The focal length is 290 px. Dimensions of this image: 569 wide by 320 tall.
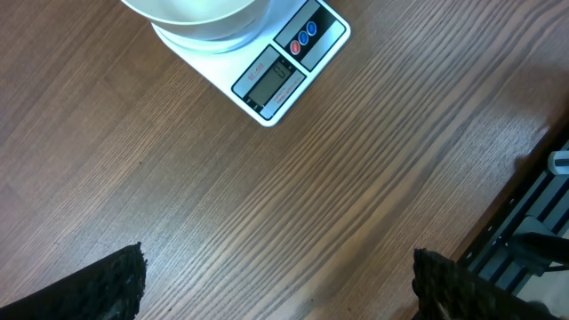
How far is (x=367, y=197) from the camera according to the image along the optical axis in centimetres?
33.2

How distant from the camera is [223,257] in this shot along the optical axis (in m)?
0.327

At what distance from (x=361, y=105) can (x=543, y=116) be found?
218mm

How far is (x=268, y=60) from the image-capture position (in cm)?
31.9

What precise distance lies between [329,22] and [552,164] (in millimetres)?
290

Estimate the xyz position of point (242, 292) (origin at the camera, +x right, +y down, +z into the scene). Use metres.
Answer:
(-0.049, 0.149, 0.325)

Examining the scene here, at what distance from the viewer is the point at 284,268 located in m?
0.327

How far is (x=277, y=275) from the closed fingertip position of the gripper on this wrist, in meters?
0.251

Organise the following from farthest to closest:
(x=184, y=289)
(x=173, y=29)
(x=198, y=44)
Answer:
(x=184, y=289) → (x=198, y=44) → (x=173, y=29)

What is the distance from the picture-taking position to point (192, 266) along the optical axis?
0.326 m

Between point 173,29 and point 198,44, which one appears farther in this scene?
point 198,44

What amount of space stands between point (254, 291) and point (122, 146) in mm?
226

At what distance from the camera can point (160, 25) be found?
0.804 ft

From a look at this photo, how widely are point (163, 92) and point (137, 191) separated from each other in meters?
0.120

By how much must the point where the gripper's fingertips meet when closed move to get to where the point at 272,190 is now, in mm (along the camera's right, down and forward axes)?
(-14, 1, 237)

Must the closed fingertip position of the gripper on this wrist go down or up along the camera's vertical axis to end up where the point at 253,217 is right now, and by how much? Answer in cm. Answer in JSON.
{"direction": "down", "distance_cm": 3.1}

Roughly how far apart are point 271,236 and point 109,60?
282mm

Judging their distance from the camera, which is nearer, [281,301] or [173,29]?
[173,29]

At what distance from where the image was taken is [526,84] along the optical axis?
34.1cm

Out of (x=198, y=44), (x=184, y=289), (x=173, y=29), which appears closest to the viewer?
(x=173, y=29)

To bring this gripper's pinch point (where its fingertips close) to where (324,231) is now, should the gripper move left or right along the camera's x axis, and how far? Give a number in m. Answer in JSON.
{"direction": "right", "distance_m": 0.046}

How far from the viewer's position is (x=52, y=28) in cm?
34.3

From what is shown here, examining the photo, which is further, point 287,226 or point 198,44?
point 287,226

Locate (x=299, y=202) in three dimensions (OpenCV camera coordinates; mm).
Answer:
(16, 48, 331)

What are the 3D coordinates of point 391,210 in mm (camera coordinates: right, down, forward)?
(123, 57, 332)

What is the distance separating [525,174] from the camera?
1.099 ft

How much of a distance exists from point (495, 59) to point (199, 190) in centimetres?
38.5
